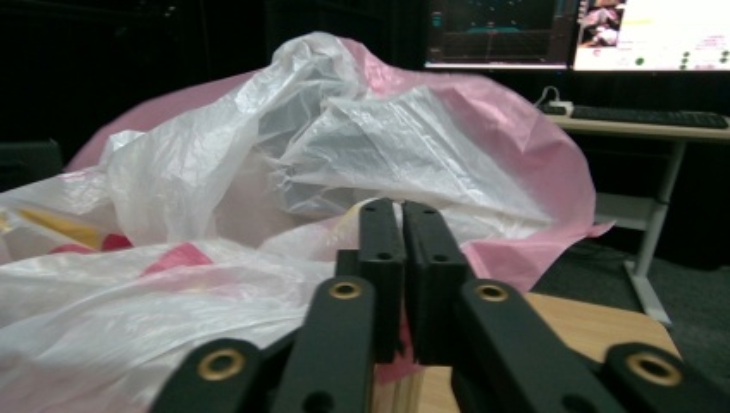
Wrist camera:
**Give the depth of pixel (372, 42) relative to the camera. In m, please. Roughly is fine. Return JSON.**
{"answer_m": 1.83}

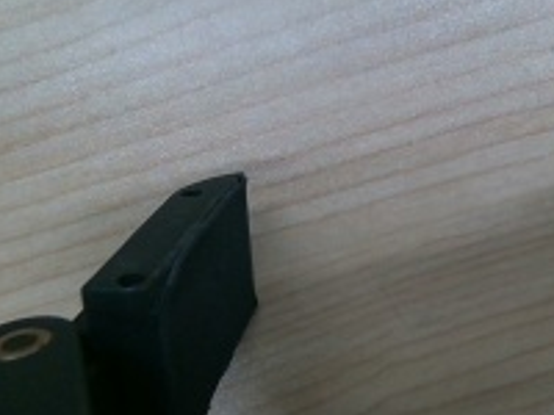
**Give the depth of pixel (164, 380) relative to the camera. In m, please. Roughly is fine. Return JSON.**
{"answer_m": 0.07}

